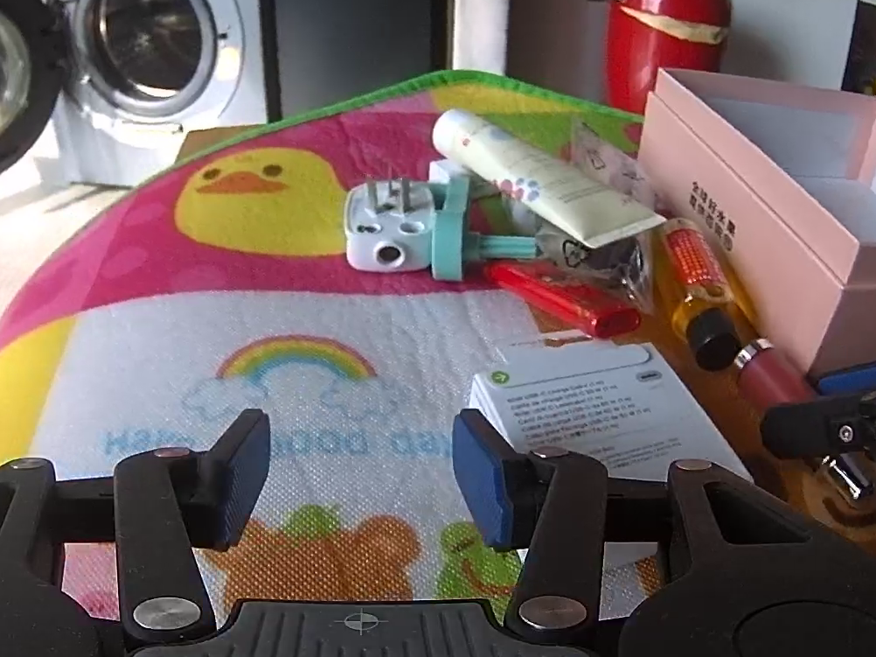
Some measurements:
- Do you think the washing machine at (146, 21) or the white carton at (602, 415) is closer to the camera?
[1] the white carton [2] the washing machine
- 1
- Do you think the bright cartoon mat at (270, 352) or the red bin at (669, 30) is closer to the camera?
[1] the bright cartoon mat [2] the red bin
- 1
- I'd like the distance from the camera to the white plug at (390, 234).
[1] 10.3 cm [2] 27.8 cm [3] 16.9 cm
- 2
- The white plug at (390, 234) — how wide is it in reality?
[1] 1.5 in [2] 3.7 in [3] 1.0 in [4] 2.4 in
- 1
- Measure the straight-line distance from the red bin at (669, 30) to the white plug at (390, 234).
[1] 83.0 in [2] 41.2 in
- 2
